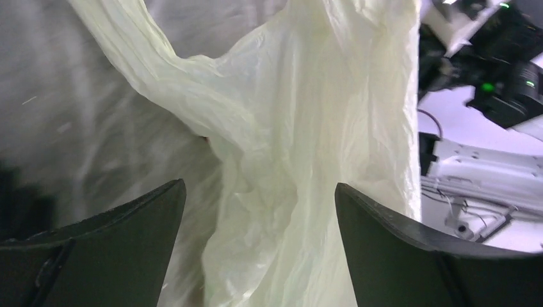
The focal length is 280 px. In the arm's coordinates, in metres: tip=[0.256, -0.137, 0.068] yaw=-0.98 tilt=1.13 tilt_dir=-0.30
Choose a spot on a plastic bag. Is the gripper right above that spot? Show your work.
Plastic bag: pixel (260, 108)
Going straight down, the gripper lands at: (177, 166)
Error right in the picture ≈ 0.058 m
Error up in the picture ≈ 0.034 m
Picture right, in the arm's axes = (cos(yaw), sin(yaw)) = (cos(-0.98), sin(-0.98)) = (0.557, -0.830)
Picture up, in the arm's axes = (-sin(yaw), cos(yaw)) = (0.830, 0.557)
Move = error right · picture right + error up · picture up = 0.058 · (0.557, -0.830) + 0.034 · (0.830, 0.557) = (0.061, -0.029) m
New position = tip + move = (0.256, -0.137) + (0.061, -0.029) = (0.317, -0.166) m
Distance to move = √(0.061² + (-0.029)²) = 0.068 m
Lined up (within 0.02 m)? 0.068 ≥ 0.02, so no
